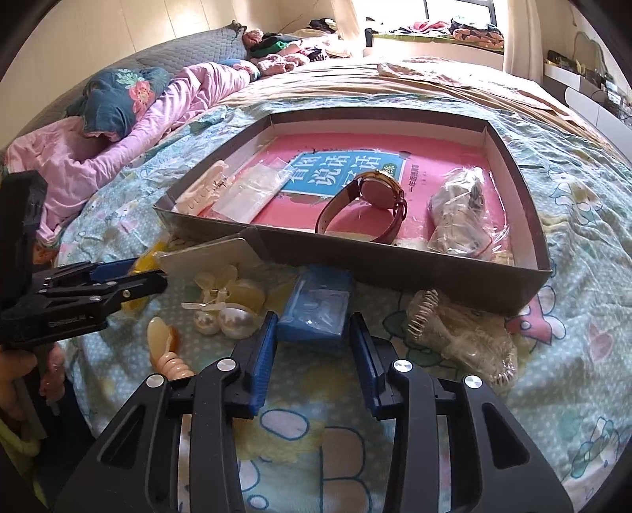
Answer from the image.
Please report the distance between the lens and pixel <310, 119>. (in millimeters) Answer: It's about 292 mm away.
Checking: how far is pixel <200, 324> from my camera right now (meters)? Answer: Around 0.130 m.
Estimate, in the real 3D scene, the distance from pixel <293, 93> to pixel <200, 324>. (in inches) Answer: I'd say 27.4 in.
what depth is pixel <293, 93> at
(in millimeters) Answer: Depth: 588 mm.
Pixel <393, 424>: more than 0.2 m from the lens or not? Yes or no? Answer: No.
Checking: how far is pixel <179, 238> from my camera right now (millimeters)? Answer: The camera is 210 mm from pixel <179, 238>.
